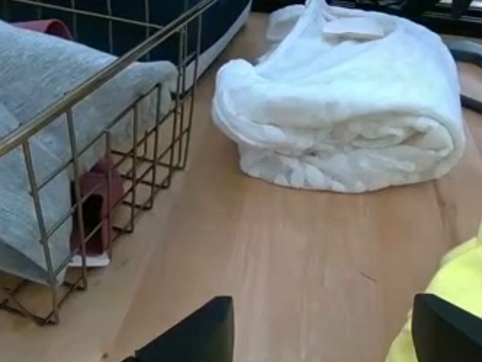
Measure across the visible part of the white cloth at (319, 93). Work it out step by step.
Actual size ≈ 16.7 cm
Opposite edges: (217, 84), (459, 106)
Size in pixels = √((459 - 217)² + (106 - 84)²) = 243 px
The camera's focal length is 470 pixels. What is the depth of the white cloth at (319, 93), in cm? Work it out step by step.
Depth = focal length × actual size / size in pixels = 470 × 16.7 / 243 = 32.3 cm
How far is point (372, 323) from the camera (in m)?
0.26
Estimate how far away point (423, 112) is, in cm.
30.4
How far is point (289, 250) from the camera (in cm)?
29.7
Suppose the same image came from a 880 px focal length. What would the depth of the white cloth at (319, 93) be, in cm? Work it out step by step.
Depth = focal length × actual size / size in pixels = 880 × 16.7 / 243 = 60.5 cm
